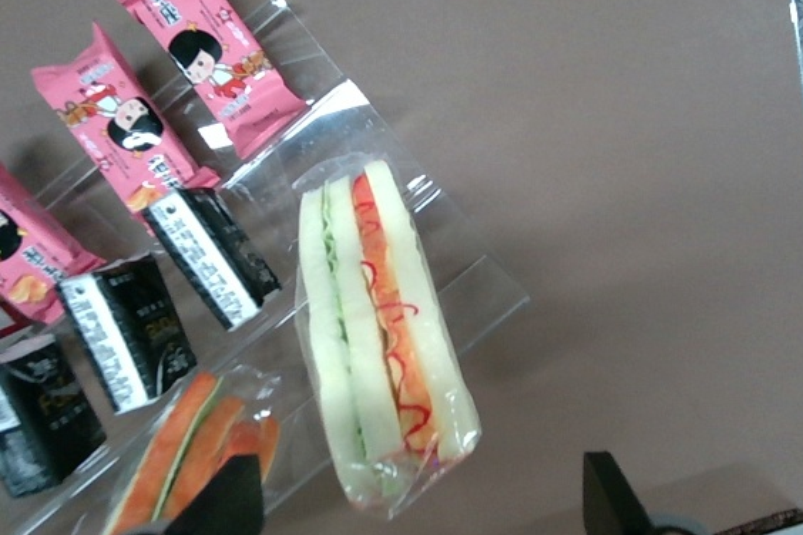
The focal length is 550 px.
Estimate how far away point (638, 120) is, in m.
0.432
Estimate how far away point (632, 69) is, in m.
0.426
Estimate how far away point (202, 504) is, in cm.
11.2
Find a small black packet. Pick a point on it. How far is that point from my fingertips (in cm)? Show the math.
Where the fingertips would meet: at (427, 458), depth ≈ 15.5 cm
Small black packet: at (210, 248), depth ≈ 27.4 cm
Forward = object depth − fingertip depth = 27.4 − 15.5 = 11.9 cm
Right of the fingertips ≈ -11.7 cm
Down from the fingertips ≈ -6.4 cm
Straight-line distance = √(forward² + right² + down²) = √(11.9² + (-11.7)² + (-6.4)²) = 17.9 cm
